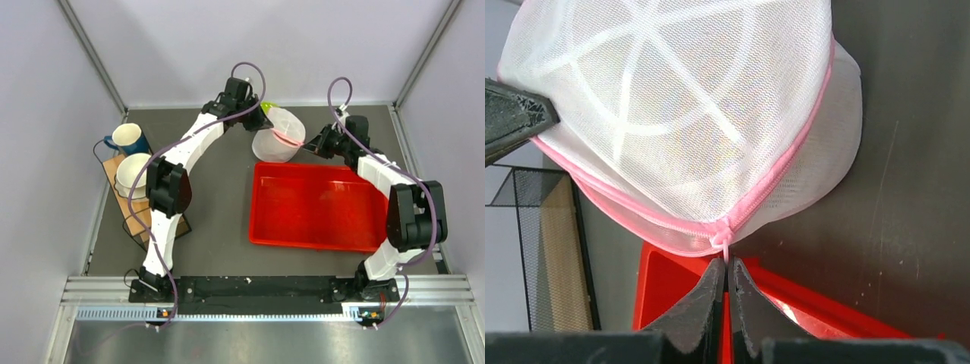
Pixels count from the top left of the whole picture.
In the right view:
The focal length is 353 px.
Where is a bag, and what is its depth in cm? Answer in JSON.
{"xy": [683, 108], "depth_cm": 15.3}
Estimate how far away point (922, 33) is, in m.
0.218
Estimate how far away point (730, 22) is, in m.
0.149
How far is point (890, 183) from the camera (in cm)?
23.3
